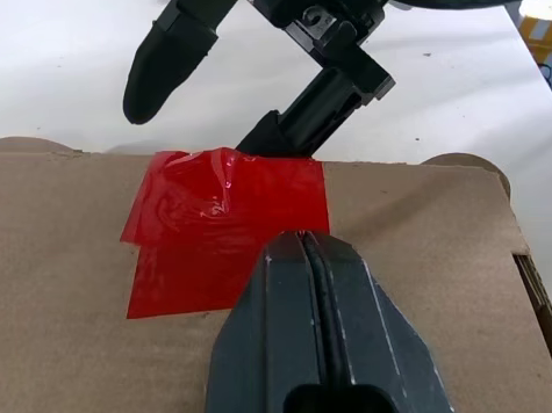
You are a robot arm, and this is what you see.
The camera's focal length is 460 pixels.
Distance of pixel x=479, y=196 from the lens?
Approx. 5 inches
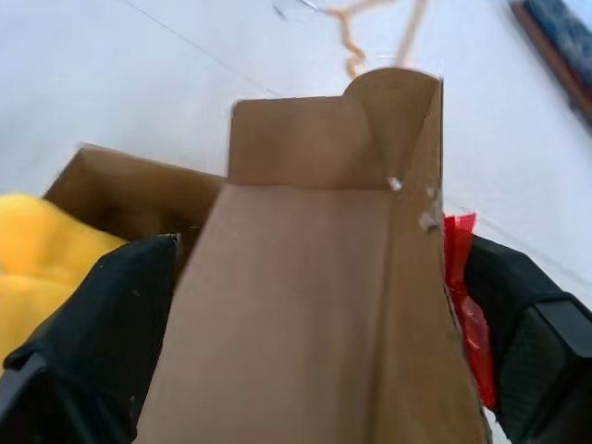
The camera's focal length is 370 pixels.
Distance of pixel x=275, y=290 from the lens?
Approx. 6 inches
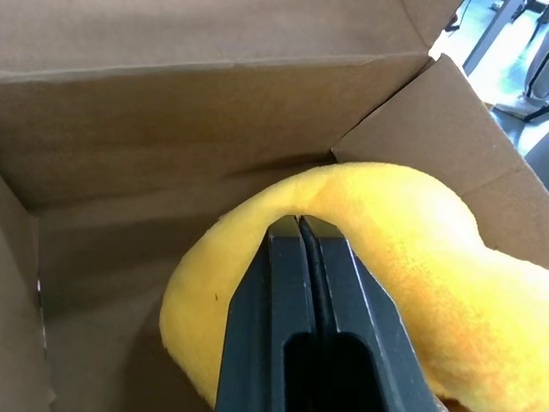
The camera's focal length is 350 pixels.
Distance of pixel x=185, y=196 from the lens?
Approx. 7 inches
